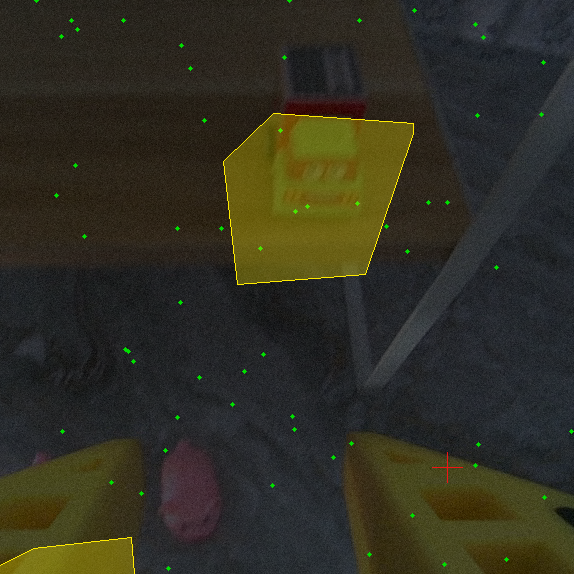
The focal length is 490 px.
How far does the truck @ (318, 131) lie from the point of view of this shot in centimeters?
Maybe 15.3 cm.
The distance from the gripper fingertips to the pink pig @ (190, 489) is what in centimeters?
Distance is 17.6 cm.
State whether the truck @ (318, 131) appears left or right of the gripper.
right
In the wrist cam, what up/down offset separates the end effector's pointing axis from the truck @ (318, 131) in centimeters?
4.7 cm up relative to the gripper axis.
